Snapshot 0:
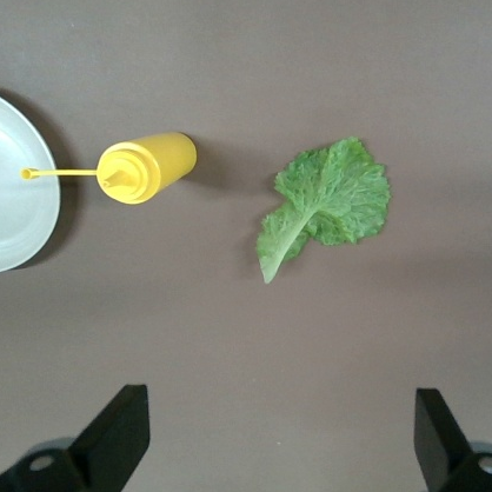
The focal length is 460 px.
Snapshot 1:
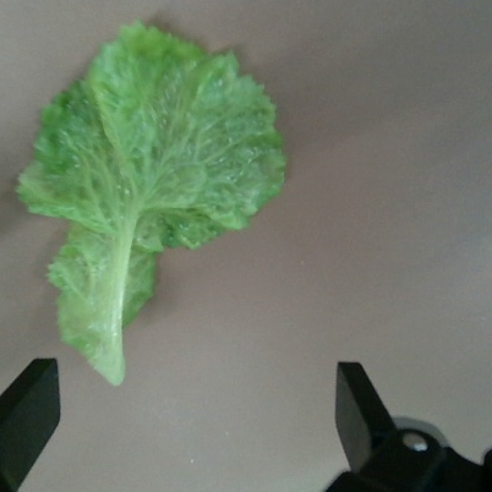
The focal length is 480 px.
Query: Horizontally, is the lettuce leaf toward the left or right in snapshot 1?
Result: Left.
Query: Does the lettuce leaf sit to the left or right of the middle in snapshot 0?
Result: Right.
